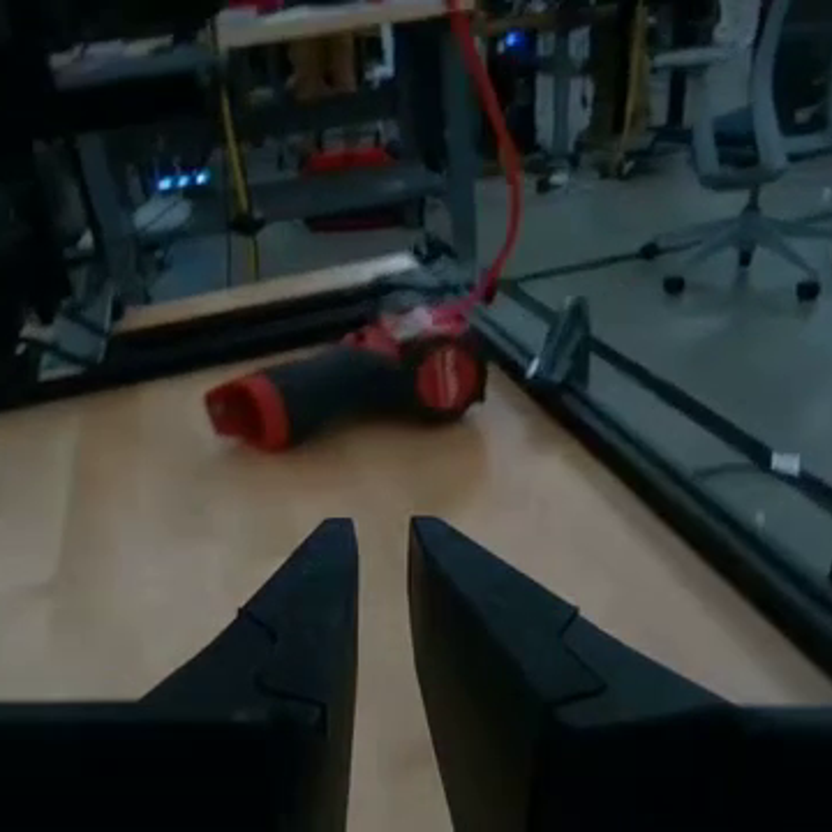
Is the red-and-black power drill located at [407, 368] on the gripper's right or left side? Right.
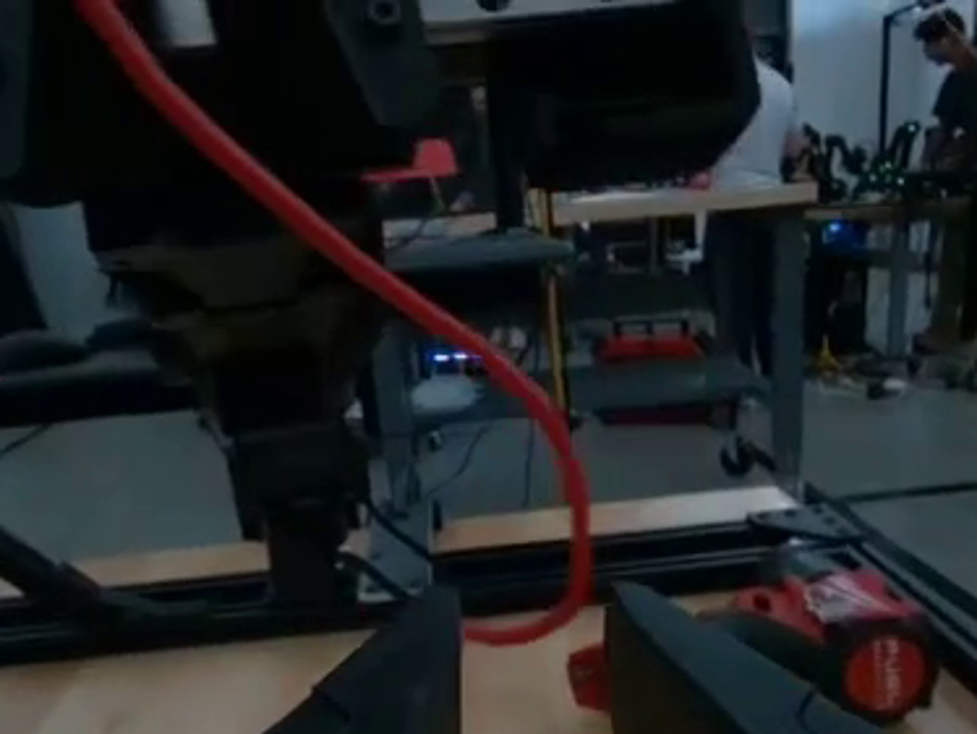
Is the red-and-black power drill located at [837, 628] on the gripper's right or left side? Right.
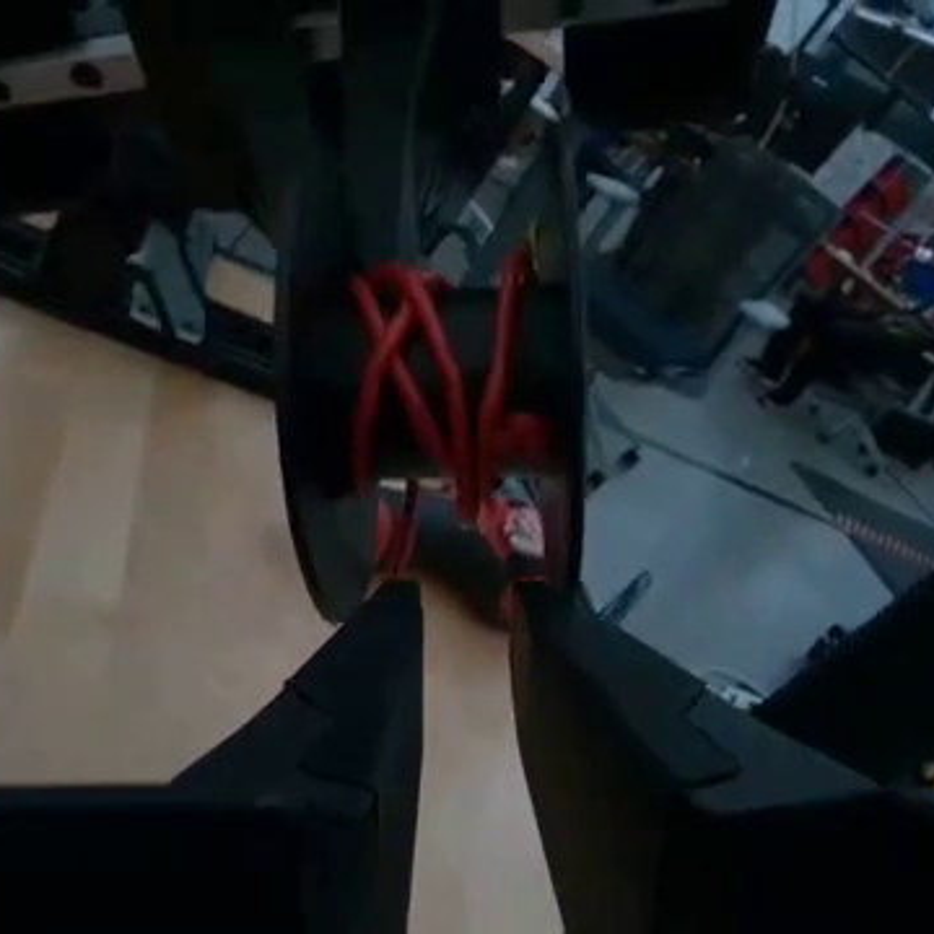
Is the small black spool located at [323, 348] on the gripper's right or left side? Left.
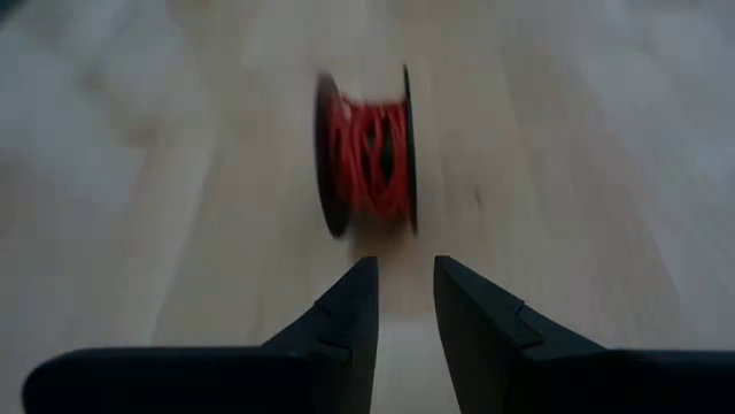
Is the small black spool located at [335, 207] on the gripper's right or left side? Left.
